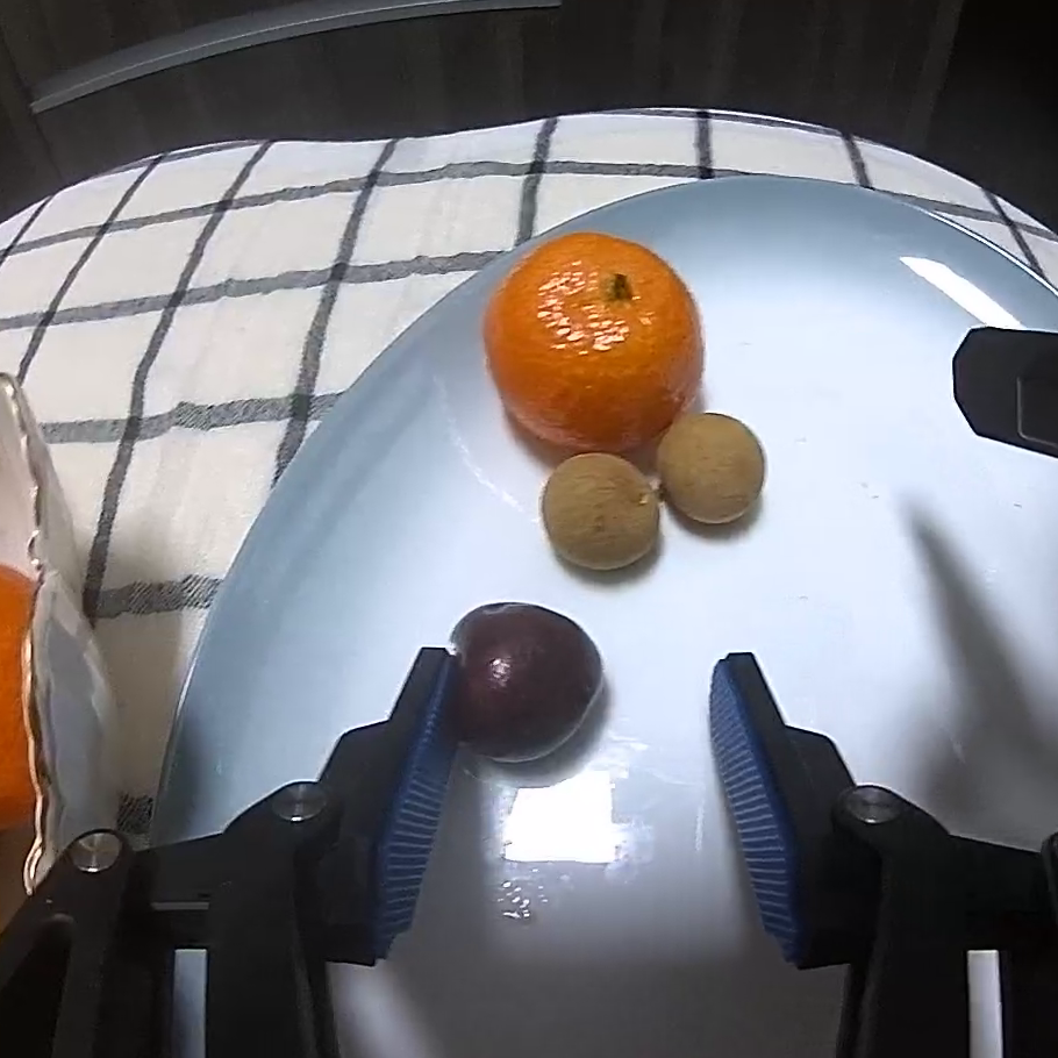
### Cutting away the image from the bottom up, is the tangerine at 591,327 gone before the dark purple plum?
no

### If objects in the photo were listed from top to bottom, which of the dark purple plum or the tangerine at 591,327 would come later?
the dark purple plum

